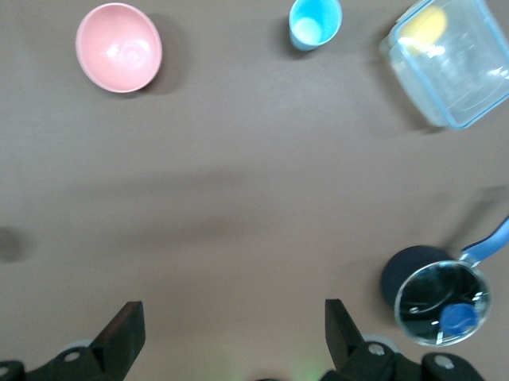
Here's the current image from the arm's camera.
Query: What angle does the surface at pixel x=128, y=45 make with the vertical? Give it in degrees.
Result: 79
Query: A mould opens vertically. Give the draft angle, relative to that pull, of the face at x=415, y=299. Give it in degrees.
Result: 75
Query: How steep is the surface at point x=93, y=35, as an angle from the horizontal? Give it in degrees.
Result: 53
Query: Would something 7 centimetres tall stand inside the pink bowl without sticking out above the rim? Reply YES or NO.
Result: NO.
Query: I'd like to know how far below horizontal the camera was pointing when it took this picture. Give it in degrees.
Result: 78
